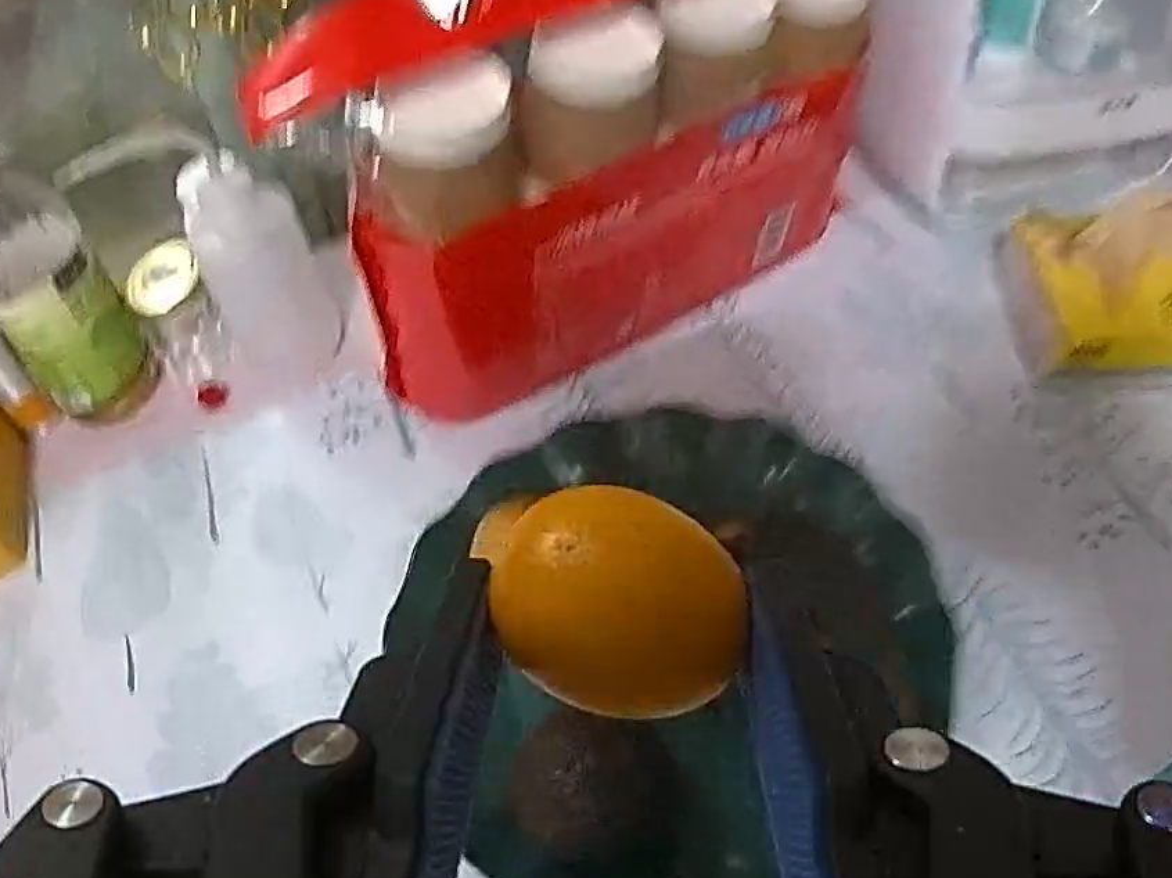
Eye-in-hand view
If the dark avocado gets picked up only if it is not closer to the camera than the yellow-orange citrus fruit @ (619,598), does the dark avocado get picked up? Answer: yes
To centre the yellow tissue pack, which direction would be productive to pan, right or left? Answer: right
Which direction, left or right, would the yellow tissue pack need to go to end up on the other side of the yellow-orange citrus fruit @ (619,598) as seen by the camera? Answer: left
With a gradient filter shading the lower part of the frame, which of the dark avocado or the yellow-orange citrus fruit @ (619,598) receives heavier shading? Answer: the dark avocado
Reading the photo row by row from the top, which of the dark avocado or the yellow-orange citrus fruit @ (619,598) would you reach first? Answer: the yellow-orange citrus fruit
